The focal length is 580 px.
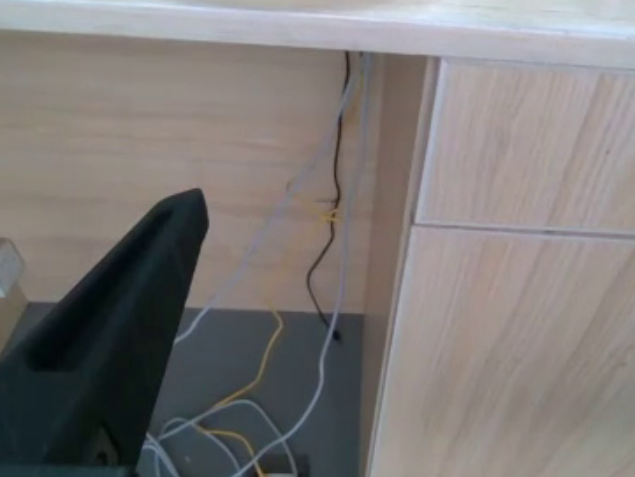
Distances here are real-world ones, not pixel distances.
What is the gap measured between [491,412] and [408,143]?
1.192 feet

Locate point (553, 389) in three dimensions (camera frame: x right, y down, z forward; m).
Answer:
(0.246, 0.159, 0.581)

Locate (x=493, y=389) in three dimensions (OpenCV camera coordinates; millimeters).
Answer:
(183, 158, 585)

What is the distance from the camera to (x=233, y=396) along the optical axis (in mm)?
1190

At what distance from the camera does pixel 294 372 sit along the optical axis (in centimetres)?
121.7

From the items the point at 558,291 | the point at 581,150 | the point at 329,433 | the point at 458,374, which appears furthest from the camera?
the point at 329,433

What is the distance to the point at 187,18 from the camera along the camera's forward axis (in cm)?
30.4

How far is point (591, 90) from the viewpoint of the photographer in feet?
1.03

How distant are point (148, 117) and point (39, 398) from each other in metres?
0.94

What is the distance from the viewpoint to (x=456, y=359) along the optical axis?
21.65 inches

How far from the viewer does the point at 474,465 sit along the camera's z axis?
2.355 ft

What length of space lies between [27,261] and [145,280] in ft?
4.29

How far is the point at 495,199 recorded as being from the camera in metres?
0.39

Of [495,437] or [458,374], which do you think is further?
[495,437]

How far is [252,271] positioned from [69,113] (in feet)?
1.48

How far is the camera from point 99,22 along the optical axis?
0.31 m

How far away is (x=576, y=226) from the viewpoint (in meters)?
0.41

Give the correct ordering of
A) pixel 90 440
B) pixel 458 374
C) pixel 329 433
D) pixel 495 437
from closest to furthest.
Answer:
pixel 90 440 < pixel 458 374 < pixel 495 437 < pixel 329 433

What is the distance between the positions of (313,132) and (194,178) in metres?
0.25

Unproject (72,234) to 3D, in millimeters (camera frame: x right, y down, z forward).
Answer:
(-473, -6, 1202)

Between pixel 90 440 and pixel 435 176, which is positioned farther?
pixel 435 176

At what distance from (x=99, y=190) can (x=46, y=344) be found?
3.541ft
